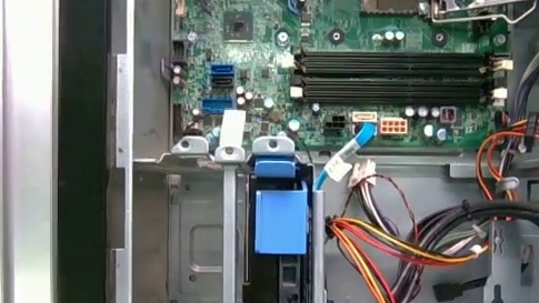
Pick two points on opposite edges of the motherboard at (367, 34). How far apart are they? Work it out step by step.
Real size ≈ 24.6 cm
Edge pixels: (172, 34), (509, 34)
Size in pixels = 509 - 172 = 337 px
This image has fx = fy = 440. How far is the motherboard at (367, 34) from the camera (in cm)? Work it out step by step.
Depth = focal length × real size / size in pixels = 440 × 24.6 / 337 = 32.1 cm
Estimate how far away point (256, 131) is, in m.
0.322
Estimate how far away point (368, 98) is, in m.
0.314
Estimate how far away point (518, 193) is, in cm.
29.6
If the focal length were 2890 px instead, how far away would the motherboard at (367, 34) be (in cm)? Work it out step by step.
Depth = focal length × real size / size in pixels = 2890 × 24.6 / 337 = 211.0 cm
